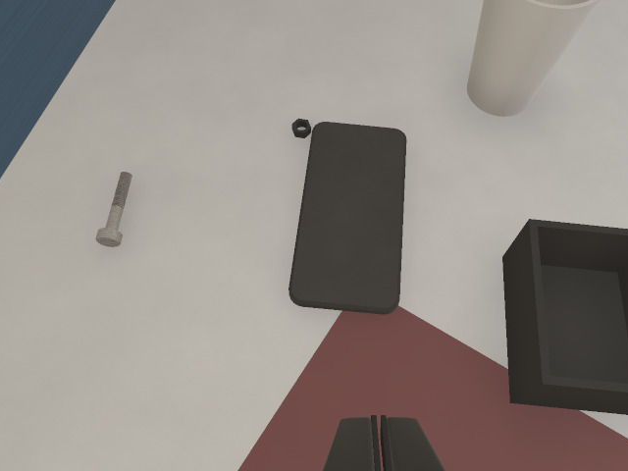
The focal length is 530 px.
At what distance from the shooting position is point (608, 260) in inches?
12.86

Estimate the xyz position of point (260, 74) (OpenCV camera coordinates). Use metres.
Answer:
(-0.043, -0.131, 0.430)

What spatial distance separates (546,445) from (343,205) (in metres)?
0.19

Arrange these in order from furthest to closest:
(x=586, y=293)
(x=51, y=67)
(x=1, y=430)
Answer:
(x=51, y=67) → (x=586, y=293) → (x=1, y=430)

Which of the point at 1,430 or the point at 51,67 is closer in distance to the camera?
the point at 1,430

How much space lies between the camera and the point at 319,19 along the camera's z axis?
1.509ft

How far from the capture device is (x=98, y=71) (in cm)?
43.2

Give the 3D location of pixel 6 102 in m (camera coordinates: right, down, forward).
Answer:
(-0.252, -0.110, 0.453)

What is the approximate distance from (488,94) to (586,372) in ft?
0.69

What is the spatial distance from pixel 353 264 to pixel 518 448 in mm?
145

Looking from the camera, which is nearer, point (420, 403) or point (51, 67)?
point (420, 403)

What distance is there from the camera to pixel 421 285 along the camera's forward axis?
34.2 centimetres

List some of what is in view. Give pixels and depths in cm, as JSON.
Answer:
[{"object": "bin", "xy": [595, 321], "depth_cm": 32.4}, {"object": "cup", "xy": [520, 49], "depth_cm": 34.1}, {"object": "phone", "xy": [350, 220], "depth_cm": 35.5}, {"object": "bolt", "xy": [115, 214], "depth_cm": 35.7}, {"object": "nut", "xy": [298, 125], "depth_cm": 40.1}]

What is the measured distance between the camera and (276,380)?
0.32 metres

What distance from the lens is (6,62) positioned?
0.44 metres

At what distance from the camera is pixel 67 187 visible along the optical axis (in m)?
0.38

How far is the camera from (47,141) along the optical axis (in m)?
0.40

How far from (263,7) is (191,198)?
0.661 feet
